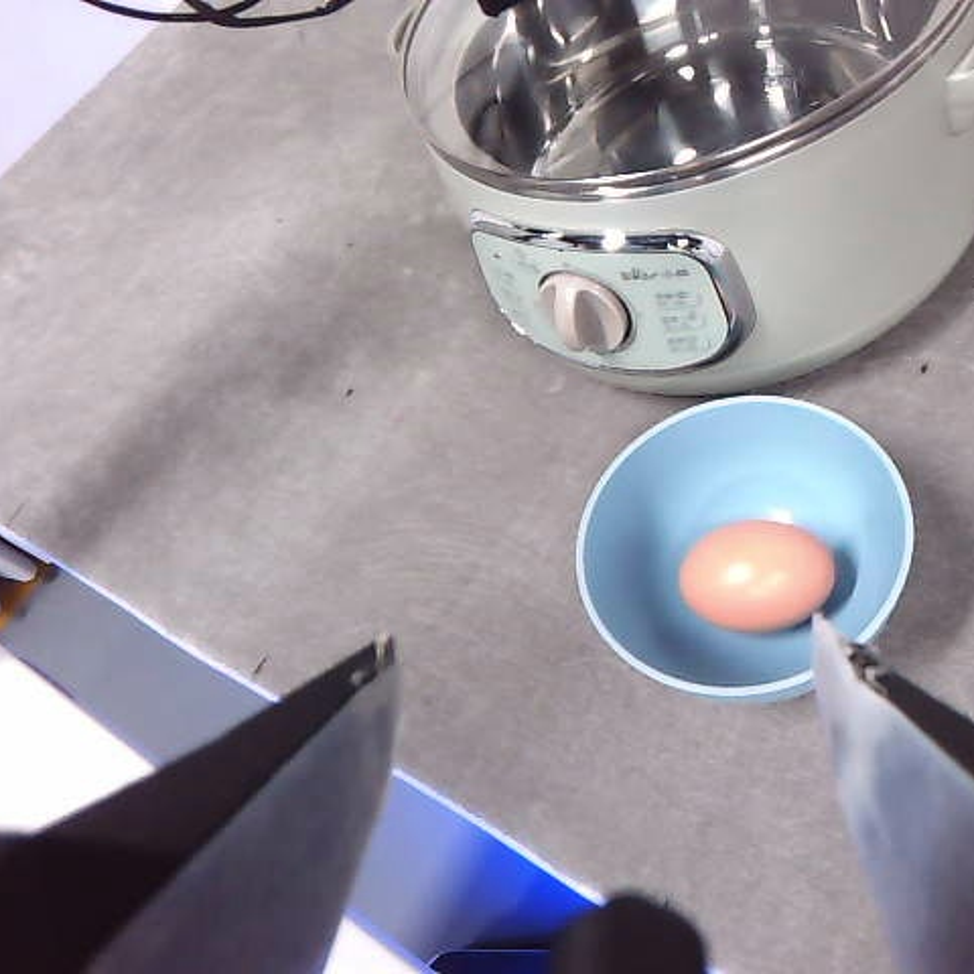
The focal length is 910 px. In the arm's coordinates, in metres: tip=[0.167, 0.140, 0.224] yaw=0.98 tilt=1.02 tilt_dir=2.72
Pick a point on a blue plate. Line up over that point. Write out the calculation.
Blue plate: at (640, 589)
Where the gripper would land: (777, 933)
Offset right in the picture ≈ -0.039 m
Offset up in the picture ≈ 0.119 m
Picture right, in the arm's axes = (cos(yaw), sin(yaw)) = (cos(0.98), sin(0.98)) = (0.557, 0.830)
Picture up, in the arm's axes = (-sin(yaw), cos(yaw)) = (-0.830, 0.557)
Move = offset right · picture right + offset up · picture up = -0.039 · (0.557, 0.830) + 0.119 · (-0.830, 0.557) = (-0.120, 0.034) m
Target = tip + move = (0.167, 0.140) + (-0.120, 0.034) = (0.047, 0.174) m
Length of the move = √((-0.120)² + 0.034²) = 0.125 m
Lined up already (within 0.02 m)? 0.125 ≥ 0.02, so no
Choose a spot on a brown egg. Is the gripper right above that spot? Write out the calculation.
Brown egg: at (759, 575)
Where the gripper would land: (777, 933)
Offset right in the picture ≈ 0.009 m
Offset up in the picture ≈ 0.112 m
Picture right, in the arm's axes = (cos(yaw), sin(yaw)) = (cos(0.98), sin(0.98)) = (0.557, 0.830)
Picture up, in the arm's axes = (-sin(yaw), cos(yaw)) = (-0.830, 0.557)
Move = offset right · picture right + offset up · picture up = 0.009 · (0.557, 0.830) + 0.112 · (-0.830, 0.557) = (-0.088, 0.070) m
Target = tip + move = (0.167, 0.140) + (-0.088, 0.070) = (0.079, 0.210) m
Length of the move = √((-0.088)² + 0.070²) = 0.112 m
Lined up (within 0.02 m)? 0.112 ≥ 0.02, so no
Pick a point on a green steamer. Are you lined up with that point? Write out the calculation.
Green steamer: at (843, 266)
Where the gripper would land: (777, 933)
Offset right in the picture ≈ 0.055 m
Offset up in the picture ≈ 0.216 m
Picture right, in the arm's axes = (cos(yaw), sin(yaw)) = (cos(0.98), sin(0.98)) = (0.557, 0.830)
Picture up, in the arm's axes = (-sin(yaw), cos(yaw)) = (-0.830, 0.557)
Move = offset right · picture right + offset up · picture up = 0.055 · (0.557, 0.830) + 0.216 · (-0.830, 0.557) = (-0.149, 0.166) m
Target = tip + move = (0.167, 0.140) + (-0.149, 0.166) = (0.018, 0.306) m
Length of the move = √((-0.149)² + 0.166²) = 0.223 m
Lined up (within 0.02 m)? 0.223 ≥ 0.02, so no
